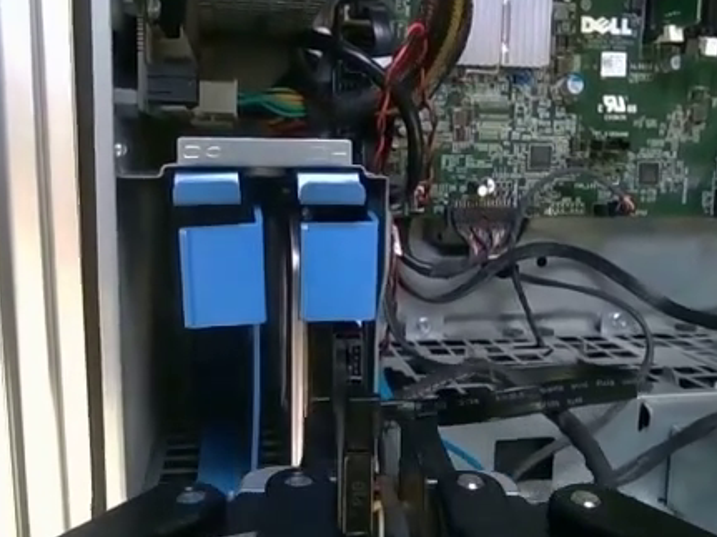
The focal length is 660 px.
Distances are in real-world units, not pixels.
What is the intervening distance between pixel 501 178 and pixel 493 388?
0.448ft

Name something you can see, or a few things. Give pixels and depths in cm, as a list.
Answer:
- green motherboard [584,80]: 32.0 cm

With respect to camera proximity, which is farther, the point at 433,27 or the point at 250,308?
the point at 433,27

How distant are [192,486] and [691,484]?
0.717 ft

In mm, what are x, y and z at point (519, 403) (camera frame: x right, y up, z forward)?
(50, -42, 212)

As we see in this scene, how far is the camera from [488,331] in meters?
0.345

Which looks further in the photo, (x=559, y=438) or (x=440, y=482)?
(x=559, y=438)

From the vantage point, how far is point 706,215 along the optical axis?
348 mm

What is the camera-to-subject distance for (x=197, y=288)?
165 mm

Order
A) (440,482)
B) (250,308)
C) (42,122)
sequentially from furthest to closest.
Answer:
1. (42,122)
2. (250,308)
3. (440,482)

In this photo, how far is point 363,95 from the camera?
25.8cm

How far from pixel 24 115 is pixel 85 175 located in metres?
0.180

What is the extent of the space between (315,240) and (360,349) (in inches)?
1.36

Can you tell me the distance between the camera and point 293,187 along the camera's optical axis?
0.169m

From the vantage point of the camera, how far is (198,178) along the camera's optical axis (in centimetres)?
15.8

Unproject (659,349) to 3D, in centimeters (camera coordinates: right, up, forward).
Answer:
(14.1, -3.8, 31.8)

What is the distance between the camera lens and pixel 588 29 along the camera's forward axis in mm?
316

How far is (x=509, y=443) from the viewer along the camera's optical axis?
25.5 cm
